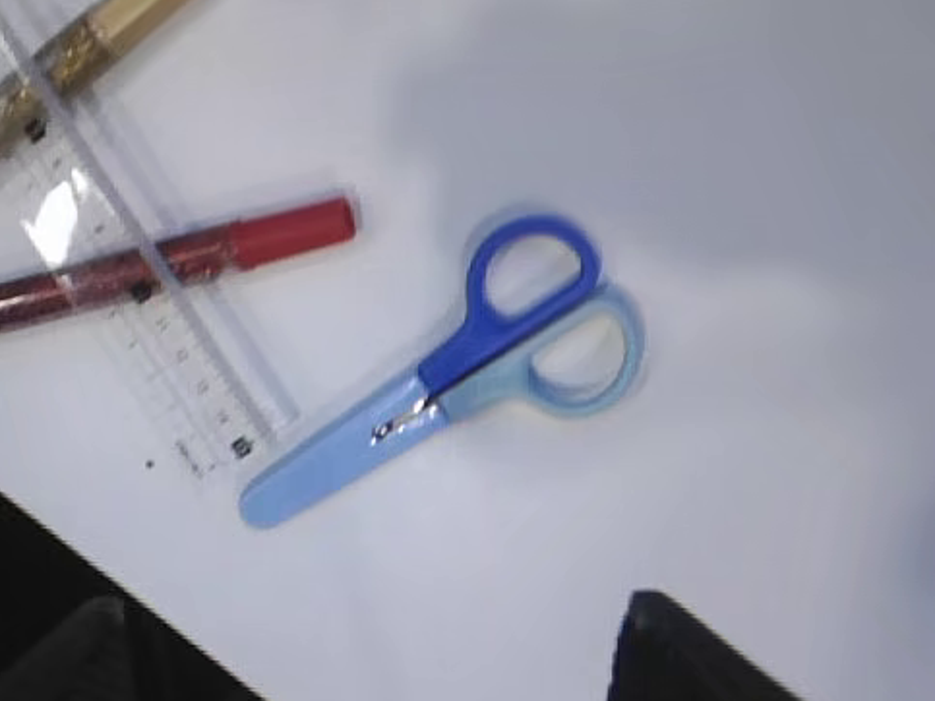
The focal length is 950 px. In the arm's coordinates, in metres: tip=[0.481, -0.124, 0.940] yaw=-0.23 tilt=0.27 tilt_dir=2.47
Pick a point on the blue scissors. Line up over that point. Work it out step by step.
Blue scissors: at (481, 366)
Going straight down, the gripper lands at: (485, 360)
Error right in the image: about -0.001 m
Error up in the image: about -0.002 m
Image right, in the arm's axes = (cos(yaw), sin(yaw)) = (cos(-0.23), sin(-0.23)) = (0.974, -0.228)
Image up, in the arm's axes = (-sin(yaw), cos(yaw)) = (0.228, 0.974)
Move = error right * image right + error up * image up = -0.001 * (0.974, -0.228) + (-0.002) * (0.228, 0.974) = (-0.001, -0.002) m
Goal = tip + move = (0.481, -0.124) + (-0.001, -0.002) = (0.480, -0.126) m
Distance to move = sqrt((-0.001)^2 + (-0.002)^2) = 0.002 m
Lined up before moving (within 0.02 m)? 0.002 < 0.02, so yes
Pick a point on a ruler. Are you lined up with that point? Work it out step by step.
Ruler: at (210, 392)
Going straight down, the gripper lands at: (485, 360)
Error right in the image: about -0.080 m
Error up in the image: about -0.016 m
Image right, in the arm's axes = (cos(yaw), sin(yaw)) = (cos(-0.23), sin(-0.23)) = (0.974, -0.228)
Image up, in the arm's axes = (-sin(yaw), cos(yaw)) = (0.228, 0.974)
Move = error right * image right + error up * image up = -0.080 * (0.974, -0.228) + (-0.016) * (0.228, 0.974) = (-0.082, 0.003) m
Goal = tip + move = (0.481, -0.124) + (-0.082, 0.003) = (0.399, -0.121) m
Distance to move = sqrt((-0.082)^2 + 0.003^2) = 0.082 m
Lined up (within 0.02 m)? 0.082 >= 0.02, so no
